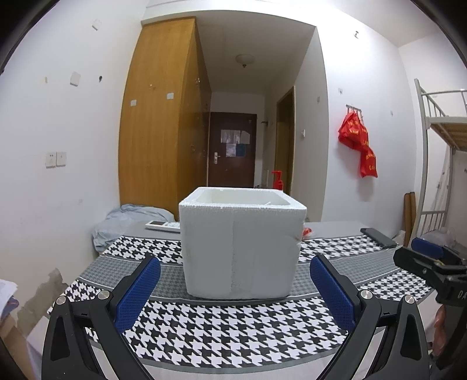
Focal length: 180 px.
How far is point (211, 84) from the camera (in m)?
3.109
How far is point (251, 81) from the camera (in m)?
2.956
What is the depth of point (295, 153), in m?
2.071
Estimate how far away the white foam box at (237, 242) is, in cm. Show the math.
True size ≈ 17.2 cm
Edges: (181, 242), (300, 244)
Size in pixels = sqrt((300 - 181)^2 + (244 - 242)^2) = 119 px
Distance from the camera = focal length * true size / size in pixels = 180 * 17.2 / 119 = 26.0 cm
